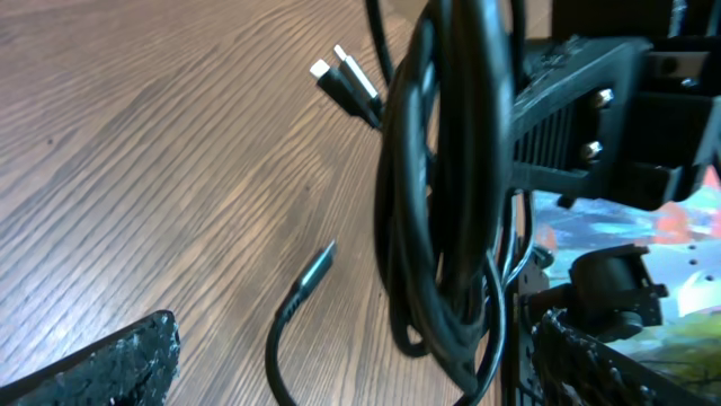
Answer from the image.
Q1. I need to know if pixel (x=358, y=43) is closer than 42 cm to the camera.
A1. no

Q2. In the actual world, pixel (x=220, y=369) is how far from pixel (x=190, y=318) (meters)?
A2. 0.042 m

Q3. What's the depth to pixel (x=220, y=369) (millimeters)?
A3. 259 mm

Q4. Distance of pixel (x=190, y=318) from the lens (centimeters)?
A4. 26.4 cm

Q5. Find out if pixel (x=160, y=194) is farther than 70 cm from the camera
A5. no

